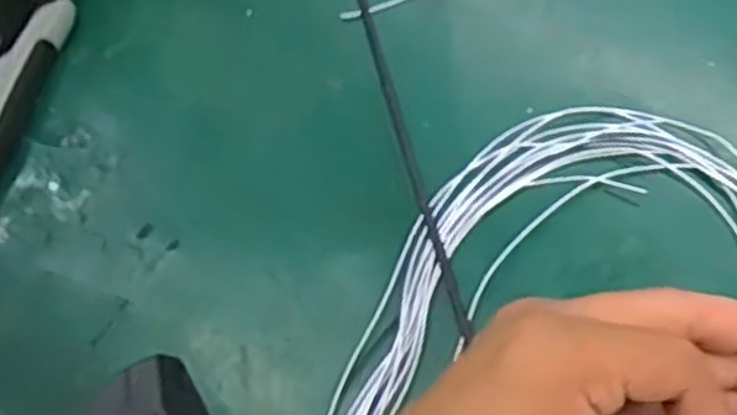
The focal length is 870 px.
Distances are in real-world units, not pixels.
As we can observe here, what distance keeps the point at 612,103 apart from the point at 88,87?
0.254 meters

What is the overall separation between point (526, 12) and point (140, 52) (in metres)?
0.193

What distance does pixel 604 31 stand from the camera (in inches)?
16.73

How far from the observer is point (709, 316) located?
0.267m

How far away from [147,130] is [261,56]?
0.215ft

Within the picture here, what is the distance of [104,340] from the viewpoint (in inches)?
15.21

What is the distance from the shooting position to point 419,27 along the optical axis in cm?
43.5

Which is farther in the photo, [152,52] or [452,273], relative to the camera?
[152,52]

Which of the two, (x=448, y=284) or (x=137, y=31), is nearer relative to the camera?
(x=448, y=284)

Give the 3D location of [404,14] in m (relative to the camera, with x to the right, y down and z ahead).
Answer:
(0.018, -0.097, 0.437)

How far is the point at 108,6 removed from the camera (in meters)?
0.460

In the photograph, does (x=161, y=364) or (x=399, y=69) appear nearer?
(x=161, y=364)

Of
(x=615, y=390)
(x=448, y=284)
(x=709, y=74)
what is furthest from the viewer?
(x=709, y=74)

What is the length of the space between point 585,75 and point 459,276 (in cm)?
12.6

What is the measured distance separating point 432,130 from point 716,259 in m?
0.143

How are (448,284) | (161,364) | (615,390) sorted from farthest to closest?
(448,284) → (161,364) → (615,390)

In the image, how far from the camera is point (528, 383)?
24.2cm

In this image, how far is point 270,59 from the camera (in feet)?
1.447

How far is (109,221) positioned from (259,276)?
0.239ft

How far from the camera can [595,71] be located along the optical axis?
42.2 centimetres

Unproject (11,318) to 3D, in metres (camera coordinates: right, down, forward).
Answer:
(-0.149, 0.046, 0.388)

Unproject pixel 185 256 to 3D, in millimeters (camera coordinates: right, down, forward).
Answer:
(-80, 21, 401)

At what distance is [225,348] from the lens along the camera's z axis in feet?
1.245
